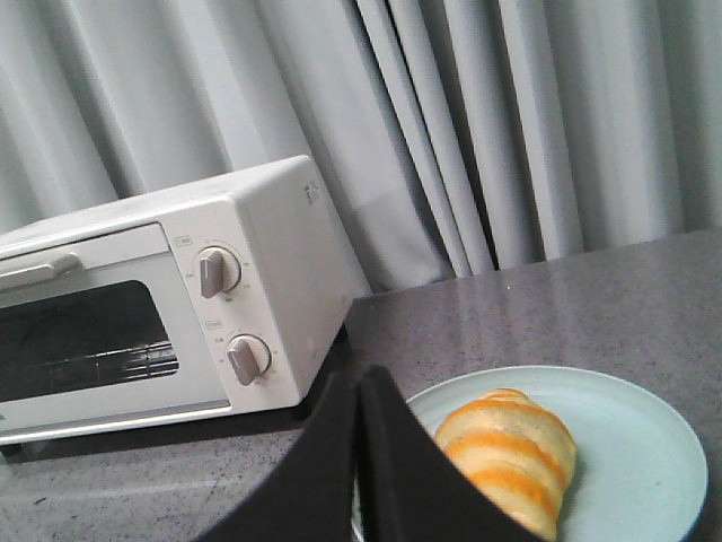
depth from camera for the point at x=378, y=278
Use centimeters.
About 78.6 centimeters
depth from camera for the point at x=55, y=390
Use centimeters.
About 51.3 centimeters
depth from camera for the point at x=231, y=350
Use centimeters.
About 42.2 centimeters
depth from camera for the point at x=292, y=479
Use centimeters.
About 7.3 centimeters
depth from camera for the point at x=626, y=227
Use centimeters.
About 68.9 centimeters
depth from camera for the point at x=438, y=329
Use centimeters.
About 58.5 centimeters
